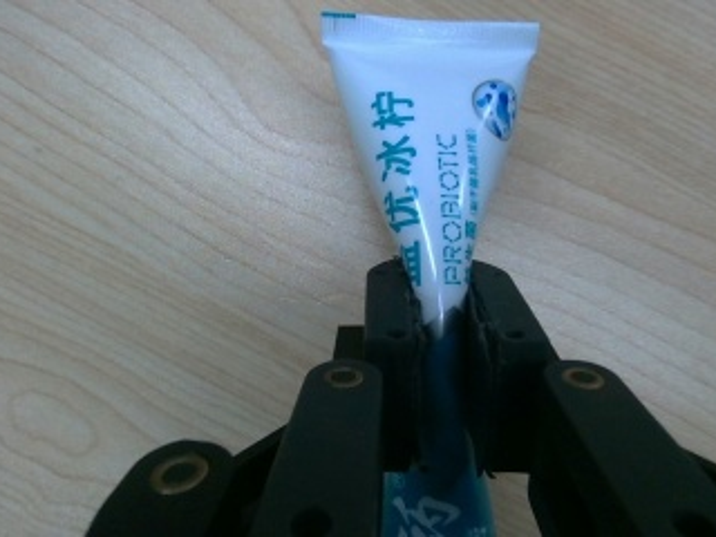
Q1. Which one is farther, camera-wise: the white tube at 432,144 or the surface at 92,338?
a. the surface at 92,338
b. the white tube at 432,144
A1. a

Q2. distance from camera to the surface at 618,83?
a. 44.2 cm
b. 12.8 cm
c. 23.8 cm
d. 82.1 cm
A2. b

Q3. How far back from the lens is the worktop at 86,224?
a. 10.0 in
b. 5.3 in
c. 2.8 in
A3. b

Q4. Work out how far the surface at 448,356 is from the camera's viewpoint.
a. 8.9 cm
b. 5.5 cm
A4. a

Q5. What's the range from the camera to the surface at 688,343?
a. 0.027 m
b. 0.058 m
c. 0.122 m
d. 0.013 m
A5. c

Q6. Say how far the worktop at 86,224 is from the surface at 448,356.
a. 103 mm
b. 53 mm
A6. a

